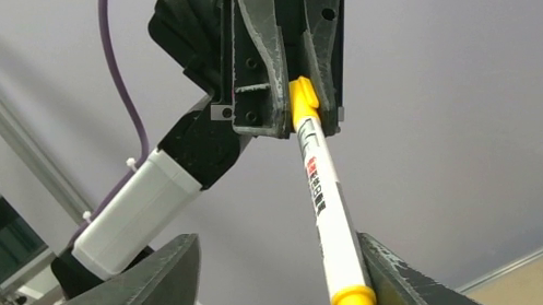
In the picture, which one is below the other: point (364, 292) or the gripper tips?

point (364, 292)

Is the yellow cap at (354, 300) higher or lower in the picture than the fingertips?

lower

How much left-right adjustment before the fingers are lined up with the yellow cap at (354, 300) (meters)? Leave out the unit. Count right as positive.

+0.019

